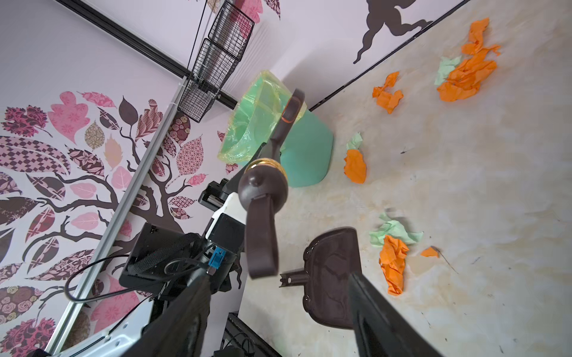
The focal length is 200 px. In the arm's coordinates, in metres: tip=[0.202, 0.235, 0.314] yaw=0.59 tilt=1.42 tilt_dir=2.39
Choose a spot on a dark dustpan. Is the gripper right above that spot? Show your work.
Dark dustpan: at (331, 272)
Where the gripper would land: (511, 348)
Gap right in the picture ≈ -0.208 m
Gap up in the picture ≈ 0.139 m
Picture right, in the arm's axes = (cos(yaw), sin(yaw)) = (cos(0.59), sin(0.59)) = (0.831, 0.556)
Picture up, in the arm's axes = (-sin(yaw), cos(yaw)) = (-0.556, 0.831)
Move = gap right · picture right + gap up · picture up = -0.208 · (0.831, 0.556) + 0.139 · (-0.556, 0.831) = (-0.250, 0.000) m
New position = tip + move = (0.202, 0.235) + (-0.250, 0.000) = (-0.048, 0.235) m
Distance to move = √((-0.250)² + 0.000²) = 0.250 m
Lined up (within 0.02 m)? 0.250 ≥ 0.02, so no
